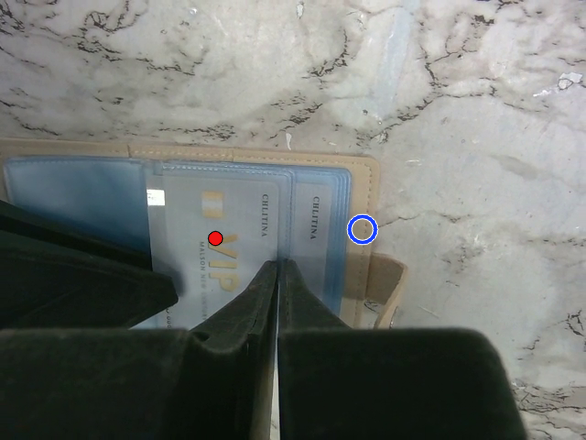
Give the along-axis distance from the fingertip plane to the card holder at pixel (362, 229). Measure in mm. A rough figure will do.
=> 13
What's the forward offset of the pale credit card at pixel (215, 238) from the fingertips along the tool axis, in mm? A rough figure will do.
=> 12
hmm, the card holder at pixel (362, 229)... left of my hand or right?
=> right
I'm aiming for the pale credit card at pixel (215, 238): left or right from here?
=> left
